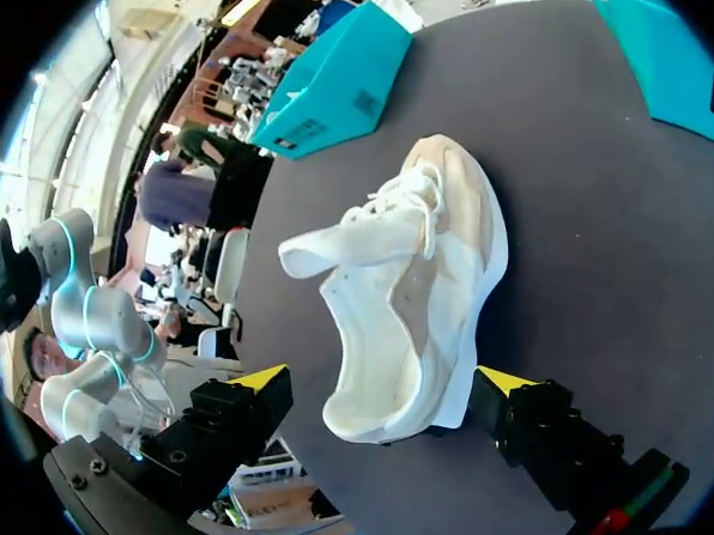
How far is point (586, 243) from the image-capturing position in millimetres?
141

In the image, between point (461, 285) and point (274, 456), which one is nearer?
point (461, 285)

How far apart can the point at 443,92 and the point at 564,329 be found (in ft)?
1.118

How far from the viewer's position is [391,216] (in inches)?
6.51

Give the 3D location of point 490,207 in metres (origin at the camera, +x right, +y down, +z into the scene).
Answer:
(0.111, -0.052, 0.187)

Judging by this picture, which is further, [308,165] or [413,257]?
[308,165]

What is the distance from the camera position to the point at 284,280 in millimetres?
537

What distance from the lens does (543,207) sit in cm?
17.5

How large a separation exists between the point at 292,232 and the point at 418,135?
1.133 feet

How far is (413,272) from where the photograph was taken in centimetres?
15.1

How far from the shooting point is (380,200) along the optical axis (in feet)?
0.673

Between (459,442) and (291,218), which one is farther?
(291,218)

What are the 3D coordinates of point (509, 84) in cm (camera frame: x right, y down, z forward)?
(18.0, -23.3, 20.7)

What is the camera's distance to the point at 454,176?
0.187 meters

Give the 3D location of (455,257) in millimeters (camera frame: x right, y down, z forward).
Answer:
(72, -7, 174)

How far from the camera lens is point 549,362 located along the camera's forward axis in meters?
0.149

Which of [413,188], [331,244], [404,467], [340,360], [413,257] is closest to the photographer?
[331,244]

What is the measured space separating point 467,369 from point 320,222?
36.1cm

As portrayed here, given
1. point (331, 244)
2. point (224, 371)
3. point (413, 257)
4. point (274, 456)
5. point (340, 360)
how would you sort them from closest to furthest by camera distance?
point (331, 244)
point (413, 257)
point (340, 360)
point (224, 371)
point (274, 456)

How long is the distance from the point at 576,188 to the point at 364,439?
26.8 cm

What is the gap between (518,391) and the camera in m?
0.066

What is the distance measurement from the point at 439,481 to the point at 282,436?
1.322ft

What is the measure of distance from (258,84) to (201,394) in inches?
200.73
